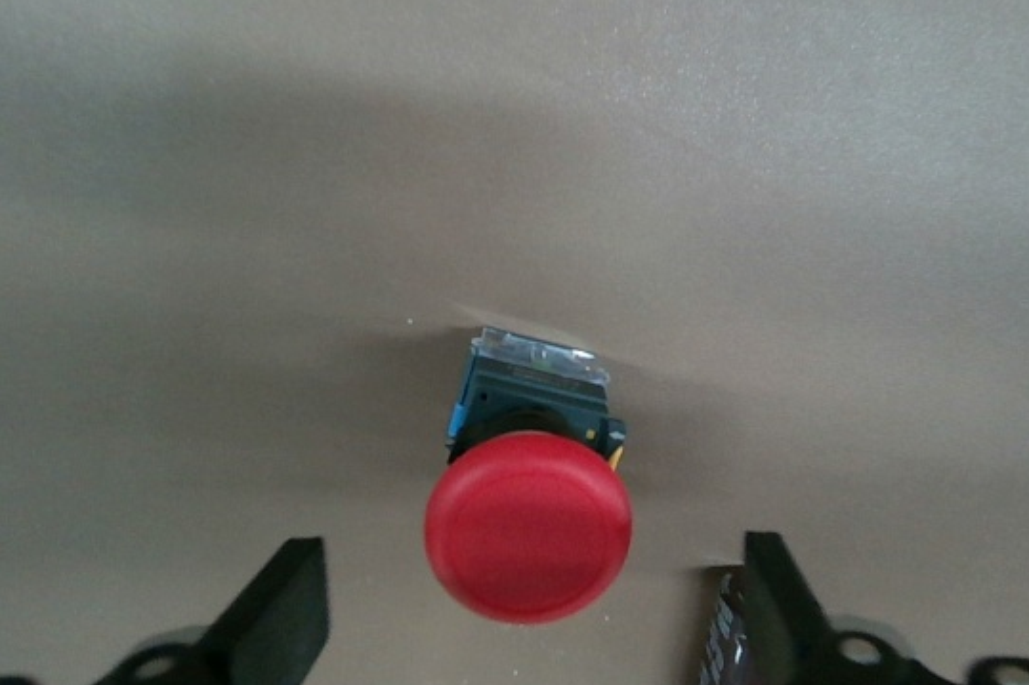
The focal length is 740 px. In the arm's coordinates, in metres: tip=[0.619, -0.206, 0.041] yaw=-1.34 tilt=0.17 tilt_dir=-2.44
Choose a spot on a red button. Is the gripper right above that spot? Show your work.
Red button: at (527, 519)
Going straight down, the gripper lands at: (537, 555)
Offset right in the picture ≈ -0.001 m
Offset up in the picture ≈ 0.025 m
Picture right, in the arm's axes = (cos(yaw), sin(yaw)) = (cos(-1.34), sin(-1.34)) = (0.229, -0.973)
Picture up, in the arm's axes = (-sin(yaw), cos(yaw)) = (0.973, 0.229)
Move = offset right * picture right + offset up * picture up = -0.001 * (0.229, -0.973) + 0.025 * (0.973, 0.229) = (0.024, 0.007) m
Target = tip + move = (0.619, -0.206) + (0.024, 0.007) = (0.643, -0.199) m
Length of the move = sqrt(0.024^2 + 0.007^2) = 0.025 m
Lined up (within 0.02 m)? 0.025 >= 0.02, so no
